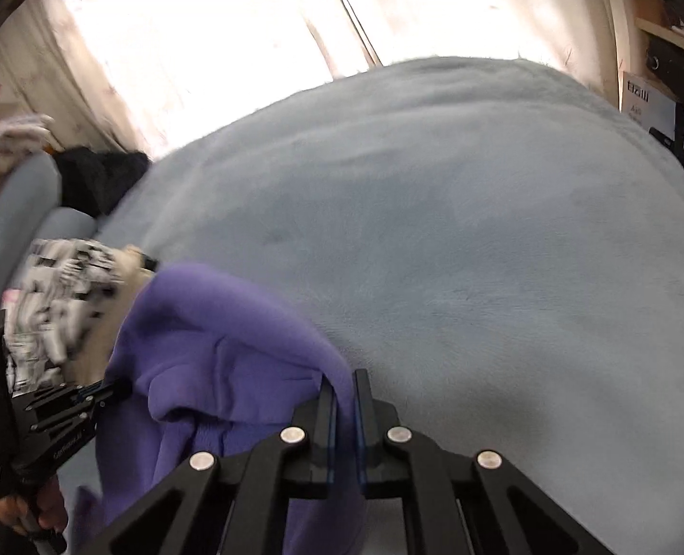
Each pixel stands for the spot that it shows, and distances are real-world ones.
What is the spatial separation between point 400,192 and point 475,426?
236mm

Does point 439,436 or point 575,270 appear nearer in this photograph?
point 439,436

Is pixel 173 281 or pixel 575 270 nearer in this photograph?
pixel 173 281

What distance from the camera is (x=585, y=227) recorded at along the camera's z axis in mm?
199

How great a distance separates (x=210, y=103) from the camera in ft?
2.81

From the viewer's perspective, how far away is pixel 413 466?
0.06 m

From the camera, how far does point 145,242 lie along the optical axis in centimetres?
46.9

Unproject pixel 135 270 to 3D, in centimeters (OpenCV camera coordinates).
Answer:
(-29.0, -1.7, 34.0)

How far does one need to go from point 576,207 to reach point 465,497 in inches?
11.17

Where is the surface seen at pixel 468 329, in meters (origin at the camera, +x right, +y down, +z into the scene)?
(0.089, 0.035, 0.192)

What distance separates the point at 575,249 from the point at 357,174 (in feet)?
0.84

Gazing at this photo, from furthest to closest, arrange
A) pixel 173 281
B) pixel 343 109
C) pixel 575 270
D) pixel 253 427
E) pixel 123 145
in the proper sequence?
1. pixel 123 145
2. pixel 343 109
3. pixel 575 270
4. pixel 173 281
5. pixel 253 427

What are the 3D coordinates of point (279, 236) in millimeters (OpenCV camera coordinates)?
(-70, -47, 323)

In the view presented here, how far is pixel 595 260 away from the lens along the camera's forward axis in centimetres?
18.0

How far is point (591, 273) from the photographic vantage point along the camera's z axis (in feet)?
0.57

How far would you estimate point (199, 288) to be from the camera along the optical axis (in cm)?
14.5

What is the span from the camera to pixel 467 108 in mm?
376

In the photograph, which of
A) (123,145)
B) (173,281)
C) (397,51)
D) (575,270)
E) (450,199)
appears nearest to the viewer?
(173,281)

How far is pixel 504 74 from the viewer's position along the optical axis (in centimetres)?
43.9

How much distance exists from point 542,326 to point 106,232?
3.231ft

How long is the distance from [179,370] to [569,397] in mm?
242

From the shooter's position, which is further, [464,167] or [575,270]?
[464,167]

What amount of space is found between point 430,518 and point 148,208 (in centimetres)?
76.0
